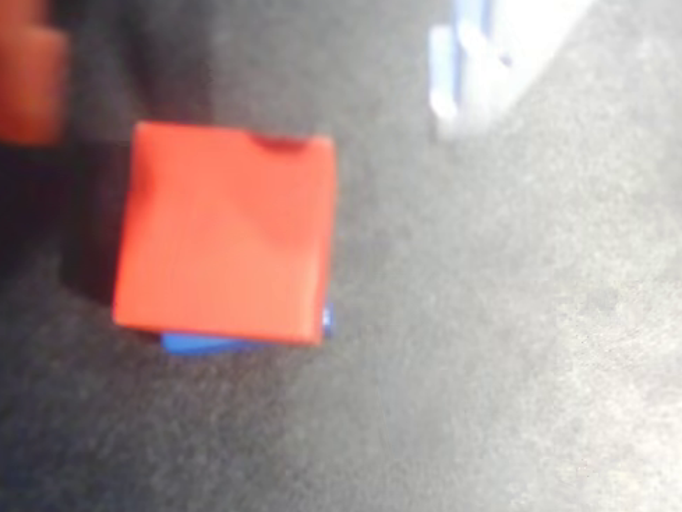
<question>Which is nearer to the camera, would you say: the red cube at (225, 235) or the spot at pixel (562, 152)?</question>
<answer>Comparing the red cube at (225, 235) and the spot at pixel (562, 152), the smaller distance from the camera belongs to the red cube at (225, 235).</answer>
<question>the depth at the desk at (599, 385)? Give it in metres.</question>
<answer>From where the picture was taken, the desk at (599, 385) is about 0.114 m away.</answer>
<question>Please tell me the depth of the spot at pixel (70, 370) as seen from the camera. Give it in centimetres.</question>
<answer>The camera sees the spot at pixel (70, 370) at a depth of 11.3 cm.</answer>
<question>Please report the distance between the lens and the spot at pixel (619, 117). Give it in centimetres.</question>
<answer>Along the camera's viewing axis, the spot at pixel (619, 117) is 11.7 cm out.</answer>
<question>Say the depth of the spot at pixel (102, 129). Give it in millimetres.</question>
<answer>The range from the camera to the spot at pixel (102, 129) is 117 mm.</answer>
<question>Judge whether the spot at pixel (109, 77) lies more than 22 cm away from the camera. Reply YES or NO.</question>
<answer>NO</answer>
